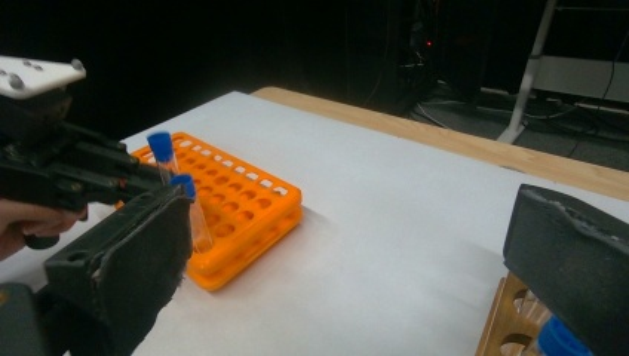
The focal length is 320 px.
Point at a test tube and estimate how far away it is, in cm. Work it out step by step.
Pixel: (160, 141)
Edges: (157, 132), (172, 177)
Size in pixels = √((172 − 157)² + (177 − 132)²) = 47 px
Actual size ≈ 3.3 cm
Depth = focal length × actual size ÷ size in pixels = 320 × 3.3 ÷ 47 = 22.5 cm
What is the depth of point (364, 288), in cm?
28.1
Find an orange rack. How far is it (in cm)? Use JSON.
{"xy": [249, 202], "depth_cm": 31.4}
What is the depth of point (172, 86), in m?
1.198
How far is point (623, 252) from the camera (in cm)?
5.9
